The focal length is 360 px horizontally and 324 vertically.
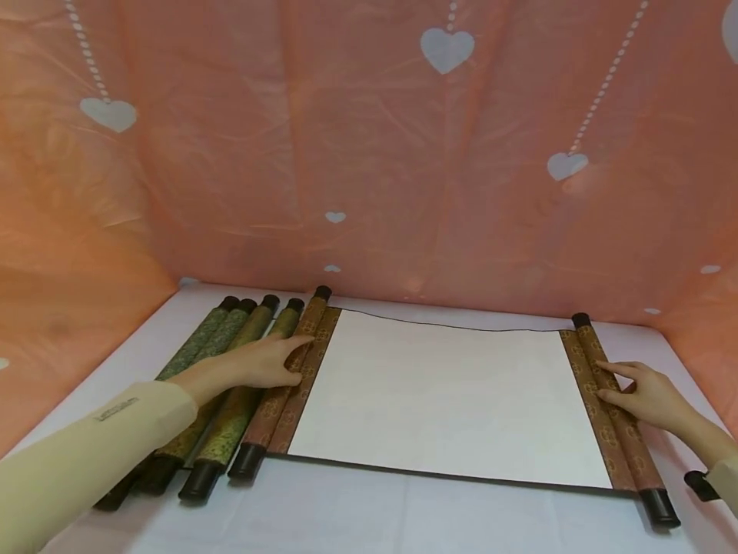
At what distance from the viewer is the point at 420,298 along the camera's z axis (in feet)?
2.470

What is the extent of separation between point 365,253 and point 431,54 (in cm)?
34.9

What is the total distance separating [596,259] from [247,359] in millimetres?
591

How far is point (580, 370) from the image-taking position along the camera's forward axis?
57.8cm

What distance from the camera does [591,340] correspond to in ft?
2.008

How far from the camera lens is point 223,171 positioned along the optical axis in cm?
55.6

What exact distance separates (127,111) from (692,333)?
0.989 m

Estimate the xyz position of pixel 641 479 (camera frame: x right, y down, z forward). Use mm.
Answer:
(348, 289, 426)

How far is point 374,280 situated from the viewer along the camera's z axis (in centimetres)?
71.7

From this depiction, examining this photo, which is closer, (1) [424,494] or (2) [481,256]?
(1) [424,494]

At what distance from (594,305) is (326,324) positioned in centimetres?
54.3

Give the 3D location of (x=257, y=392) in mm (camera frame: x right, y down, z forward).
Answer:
(-158, 186, 552)

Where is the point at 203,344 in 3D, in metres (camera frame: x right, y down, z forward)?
(-0.266, 0.122, 0.636)

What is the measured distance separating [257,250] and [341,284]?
170 mm

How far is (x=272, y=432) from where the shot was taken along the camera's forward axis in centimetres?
50.3

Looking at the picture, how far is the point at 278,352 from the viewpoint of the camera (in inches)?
20.42

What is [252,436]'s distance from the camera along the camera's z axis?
494 mm

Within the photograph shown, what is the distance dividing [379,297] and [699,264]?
22.37 inches

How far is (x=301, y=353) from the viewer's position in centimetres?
61.6
